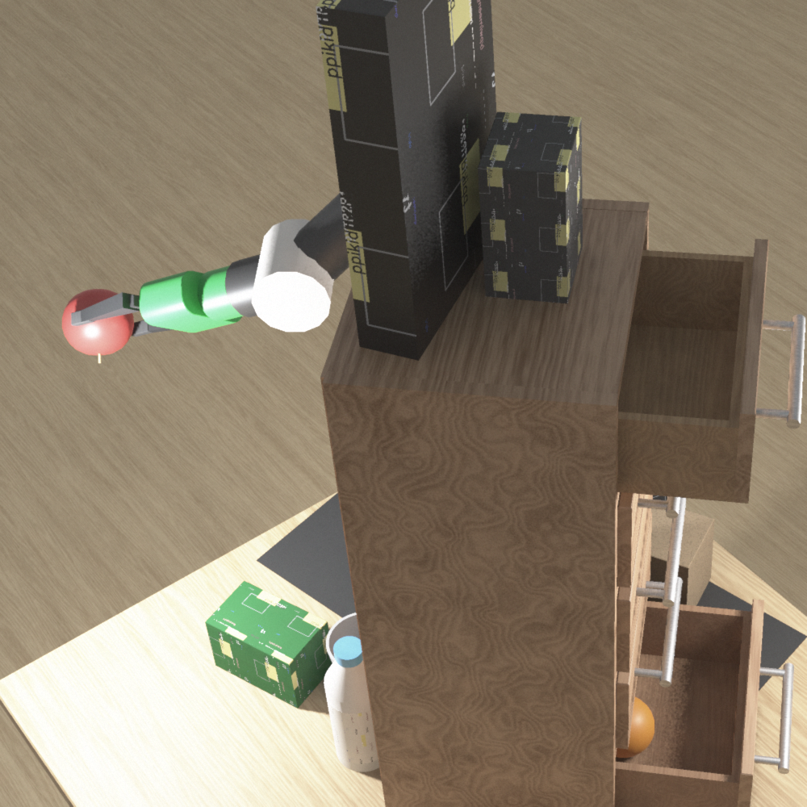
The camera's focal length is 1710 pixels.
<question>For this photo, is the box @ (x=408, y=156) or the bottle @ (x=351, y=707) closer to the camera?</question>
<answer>The box</answer>
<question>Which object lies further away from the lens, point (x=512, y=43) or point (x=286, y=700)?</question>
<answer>Point (x=512, y=43)</answer>
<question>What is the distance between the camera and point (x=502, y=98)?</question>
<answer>Approx. 4.09 metres</answer>
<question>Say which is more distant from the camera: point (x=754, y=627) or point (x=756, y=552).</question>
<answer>Point (x=756, y=552)</answer>
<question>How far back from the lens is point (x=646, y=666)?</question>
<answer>Approx. 1.85 metres</answer>
